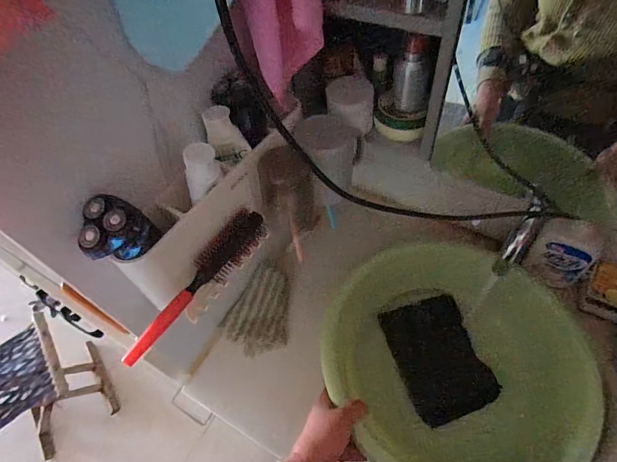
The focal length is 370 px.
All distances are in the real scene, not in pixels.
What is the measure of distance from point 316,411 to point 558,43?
775 millimetres

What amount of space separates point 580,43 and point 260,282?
73.3 centimetres

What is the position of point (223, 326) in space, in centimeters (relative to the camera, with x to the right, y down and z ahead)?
(-14.3, 16.3, 63.9)

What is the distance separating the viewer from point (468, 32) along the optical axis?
2.724 ft

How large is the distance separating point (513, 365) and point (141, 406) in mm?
1308

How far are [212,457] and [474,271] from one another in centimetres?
118.2

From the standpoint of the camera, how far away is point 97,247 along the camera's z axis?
329 millimetres

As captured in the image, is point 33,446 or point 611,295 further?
point 33,446

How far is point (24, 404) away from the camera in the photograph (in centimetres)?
116.3

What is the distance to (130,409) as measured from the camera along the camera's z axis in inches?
54.62

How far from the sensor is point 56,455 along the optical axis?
4.408 feet

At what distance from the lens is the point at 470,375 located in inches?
22.19

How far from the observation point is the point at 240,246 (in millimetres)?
457

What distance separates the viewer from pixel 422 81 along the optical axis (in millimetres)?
464

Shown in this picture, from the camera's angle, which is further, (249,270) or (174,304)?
(249,270)

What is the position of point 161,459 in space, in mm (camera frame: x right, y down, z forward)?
(-502, 790, 1312)

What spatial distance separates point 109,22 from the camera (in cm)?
30.5

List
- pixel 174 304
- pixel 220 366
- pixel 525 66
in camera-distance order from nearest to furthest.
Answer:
pixel 174 304 < pixel 220 366 < pixel 525 66

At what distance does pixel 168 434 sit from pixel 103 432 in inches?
9.13

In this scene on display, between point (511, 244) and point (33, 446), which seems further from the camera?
point (33, 446)

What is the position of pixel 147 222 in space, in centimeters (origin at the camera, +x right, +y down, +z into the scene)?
(-15.4, -0.8, 36.9)

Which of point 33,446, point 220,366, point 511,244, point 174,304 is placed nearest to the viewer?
point 174,304

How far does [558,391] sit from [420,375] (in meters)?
0.19
